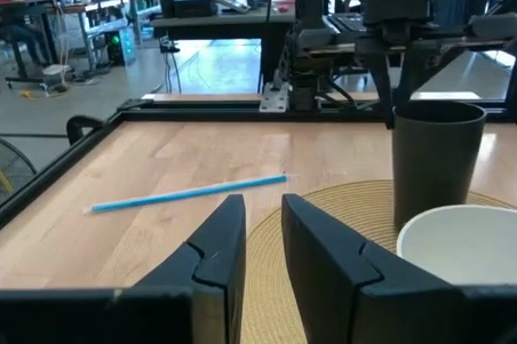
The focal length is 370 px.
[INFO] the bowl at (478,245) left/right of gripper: Right.
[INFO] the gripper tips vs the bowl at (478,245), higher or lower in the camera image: Higher.
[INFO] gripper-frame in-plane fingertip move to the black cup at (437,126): Right by 0.168 m; down by 0.039 m.
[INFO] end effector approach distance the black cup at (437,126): 0.202 m.
